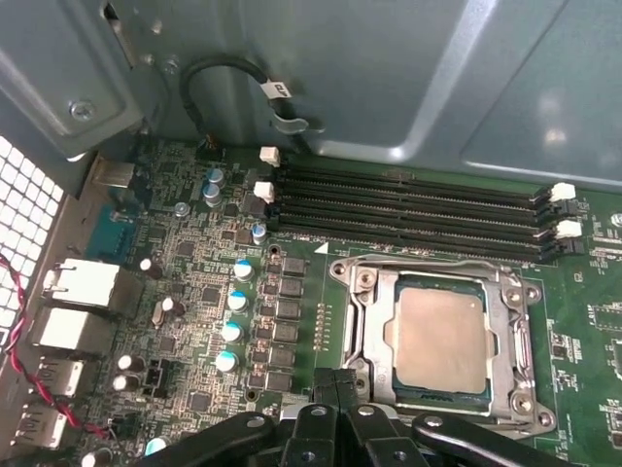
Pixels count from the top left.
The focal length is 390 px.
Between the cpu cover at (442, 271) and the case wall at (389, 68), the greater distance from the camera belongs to the cpu cover.
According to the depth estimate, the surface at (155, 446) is 5.8 inches from the camera.
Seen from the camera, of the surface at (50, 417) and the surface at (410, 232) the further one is the surface at (410, 232).
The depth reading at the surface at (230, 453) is 3.6 inches.
